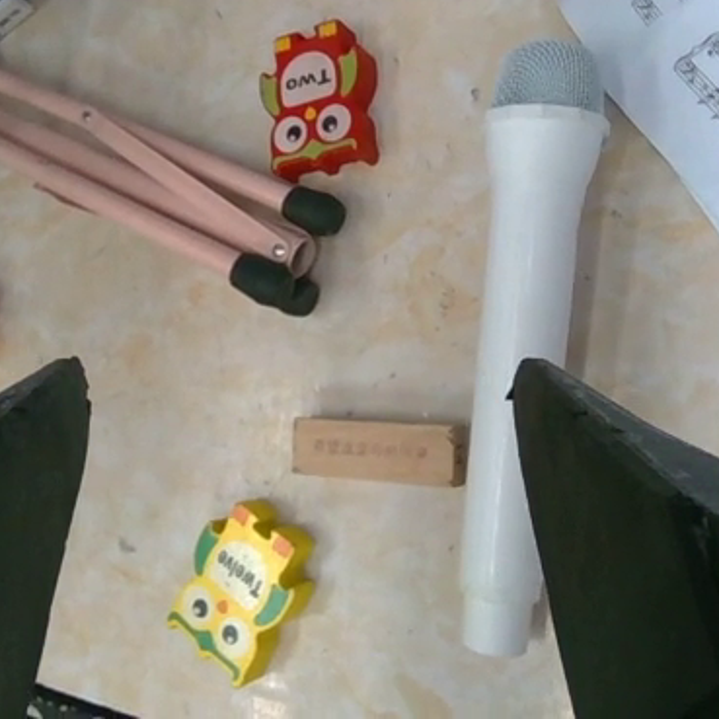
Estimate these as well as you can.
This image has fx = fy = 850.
[request] Compared with panning left, does panning the camera right carry less or more chance of the white microphone blocking the middle of the view?
[reply] more
[request] If a laser pointer's dot moved from the red owl toy to the white microphone on a screen displaying this picture, would it travel right or left?
[reply] right
